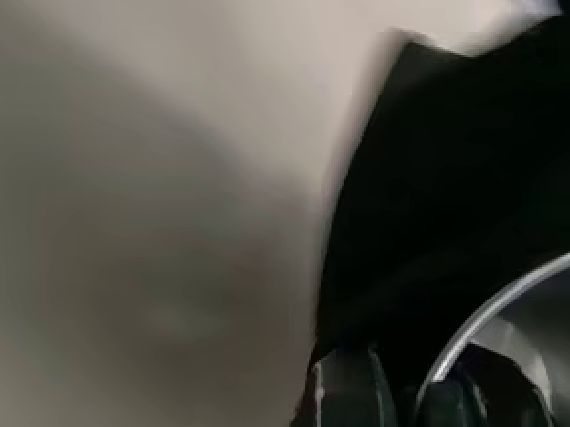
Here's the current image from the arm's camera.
Query: Give me the range from the camera to pixel (464, 400).
a. 73 millimeters b. 43 millimeters c. 25 millimeters
Result: a
Query: Give me the range from the camera to pixel (515, 374).
a. 128 millimeters b. 76 millimeters c. 27 millimeters d. 45 millimeters
Result: b
Query: Give me the range from the camera to pixel (507, 418).
a. 145 millimeters b. 70 millimeters
Result: b
Query: Give me the range from the camera to pixel (539, 408).
a. 71 millimeters b. 155 millimeters c. 105 millimeters d. 229 millimeters
Result: a
Query: Give me the range from the camera to pixel (422, 402).
a. 52 millimeters b. 74 millimeters
Result: b
